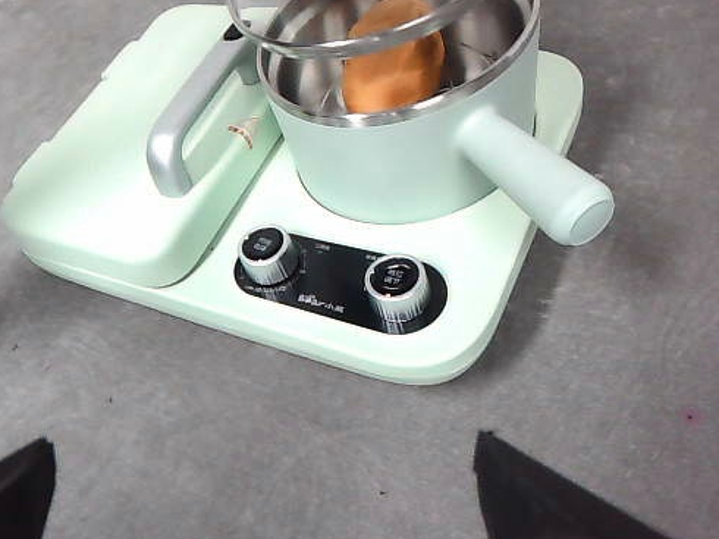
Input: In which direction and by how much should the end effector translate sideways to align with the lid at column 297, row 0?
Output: Compared with the fingertips, the lid at column 297, row 0 sits off to the side by 1.9 centimeters to the right.
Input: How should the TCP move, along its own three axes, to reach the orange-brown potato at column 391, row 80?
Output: Using the gripper's own axes, the move from the fingertips to the orange-brown potato at column 391, row 80 is 6.9 centimeters to the right, 5.3 centimeters up and 27.7 centimeters forward.
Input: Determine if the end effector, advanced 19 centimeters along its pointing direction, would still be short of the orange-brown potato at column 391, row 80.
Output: yes
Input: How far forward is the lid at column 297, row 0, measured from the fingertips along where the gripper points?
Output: Projected onto the approach axis, the distance from the fingertips to the lid at column 297, row 0 comes to 32.9 centimeters.
